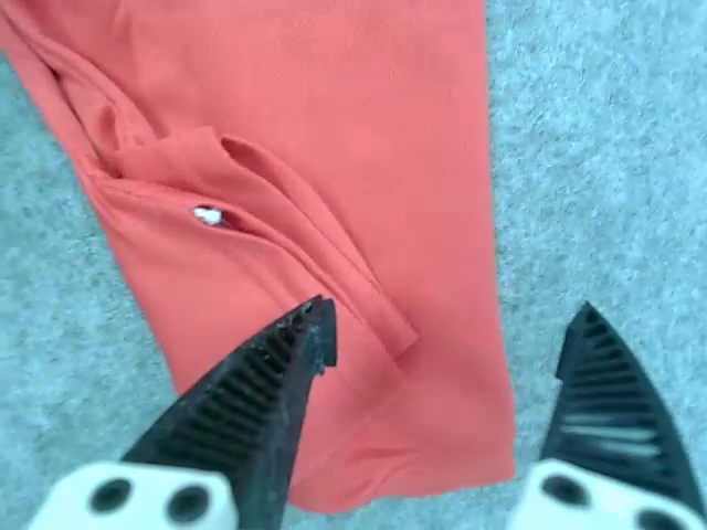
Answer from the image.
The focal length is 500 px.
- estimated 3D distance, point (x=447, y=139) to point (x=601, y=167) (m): 0.062
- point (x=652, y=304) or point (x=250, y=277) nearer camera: point (x=250, y=277)
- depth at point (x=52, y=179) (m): 0.163
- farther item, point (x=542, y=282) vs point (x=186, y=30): point (x=542, y=282)
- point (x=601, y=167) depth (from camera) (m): 0.189
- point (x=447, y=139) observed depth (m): 0.176
